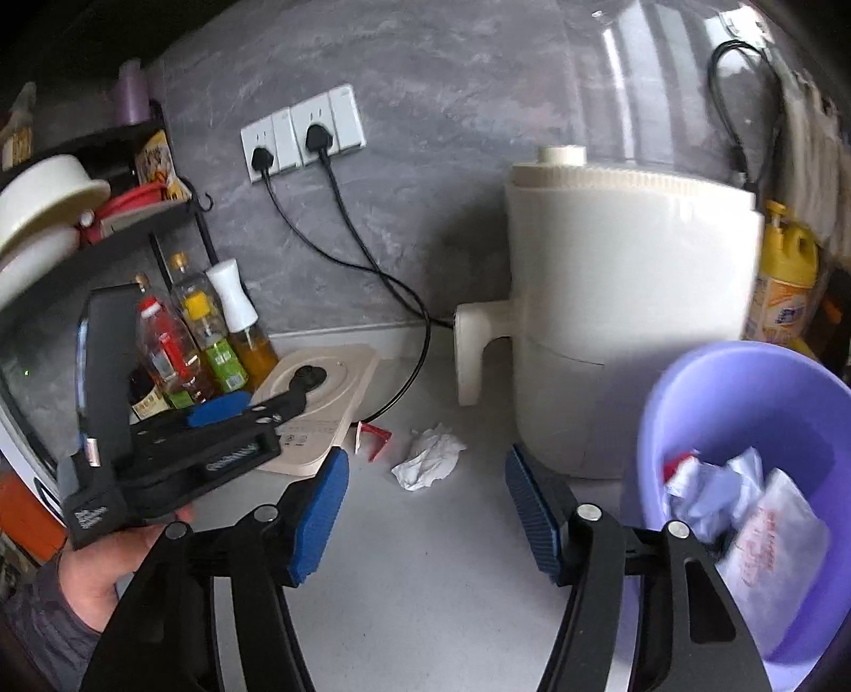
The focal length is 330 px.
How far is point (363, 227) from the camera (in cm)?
39.1
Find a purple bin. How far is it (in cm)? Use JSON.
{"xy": [690, 402], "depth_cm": 13.4}
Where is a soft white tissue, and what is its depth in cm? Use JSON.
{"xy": [432, 457], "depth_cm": 29.5}
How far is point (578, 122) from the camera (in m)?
0.27
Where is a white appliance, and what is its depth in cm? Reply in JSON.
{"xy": [633, 268], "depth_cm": 14.9}
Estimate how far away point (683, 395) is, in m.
0.13
